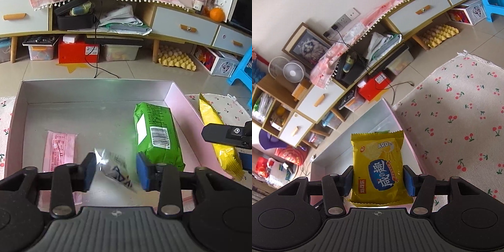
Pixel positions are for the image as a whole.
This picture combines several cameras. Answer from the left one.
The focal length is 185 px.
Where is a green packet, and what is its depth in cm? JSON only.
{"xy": [156, 133], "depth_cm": 20.6}
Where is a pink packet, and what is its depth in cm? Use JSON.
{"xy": [61, 145], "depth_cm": 19.0}
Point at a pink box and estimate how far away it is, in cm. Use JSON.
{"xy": [185, 108], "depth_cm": 27.7}
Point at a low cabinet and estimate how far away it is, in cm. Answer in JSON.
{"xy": [16, 17], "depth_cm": 71.0}
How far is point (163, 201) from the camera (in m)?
0.066
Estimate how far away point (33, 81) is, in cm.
23.6
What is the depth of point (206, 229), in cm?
4.6
